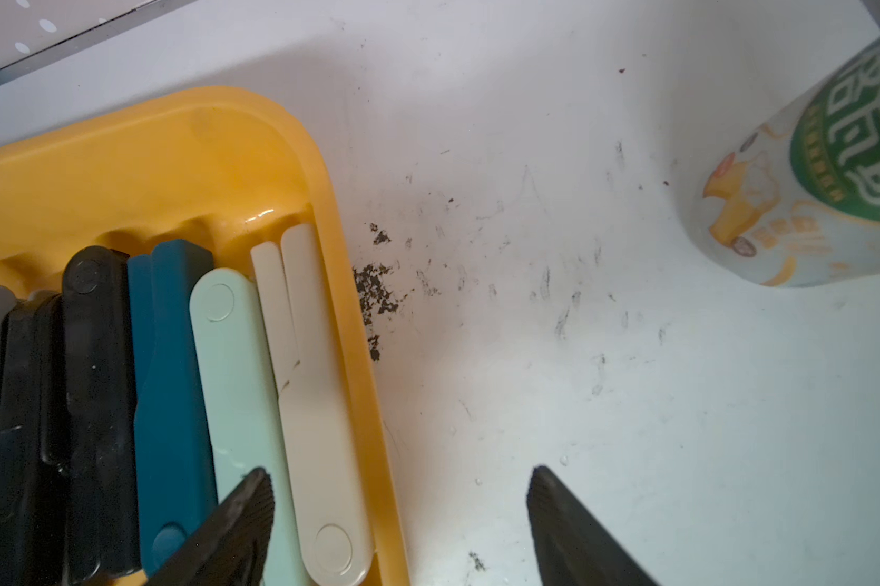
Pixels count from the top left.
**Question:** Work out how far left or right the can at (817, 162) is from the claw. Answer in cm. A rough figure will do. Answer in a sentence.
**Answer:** I'd say 13 centimetres right.

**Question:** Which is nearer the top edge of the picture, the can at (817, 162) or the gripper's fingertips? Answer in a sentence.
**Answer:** The can at (817, 162) is closer to the top edge than the gripper's fingertips.

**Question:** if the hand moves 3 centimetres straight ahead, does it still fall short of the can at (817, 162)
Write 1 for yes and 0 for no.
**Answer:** 1

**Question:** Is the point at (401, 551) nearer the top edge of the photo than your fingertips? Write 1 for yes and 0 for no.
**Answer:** 0.

